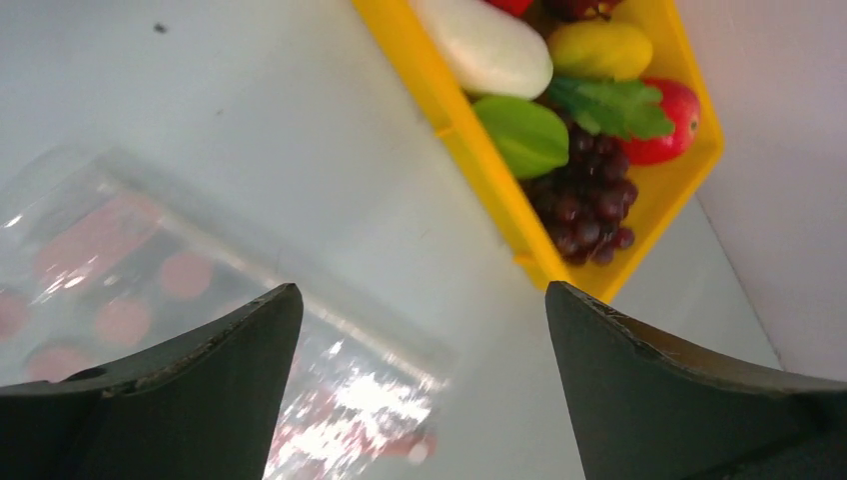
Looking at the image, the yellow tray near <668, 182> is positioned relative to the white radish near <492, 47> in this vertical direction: down.
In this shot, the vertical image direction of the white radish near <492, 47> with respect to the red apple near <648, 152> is up.
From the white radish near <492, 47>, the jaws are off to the left as seen in the photo.
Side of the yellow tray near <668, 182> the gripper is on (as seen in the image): left
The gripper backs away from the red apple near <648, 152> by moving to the left.
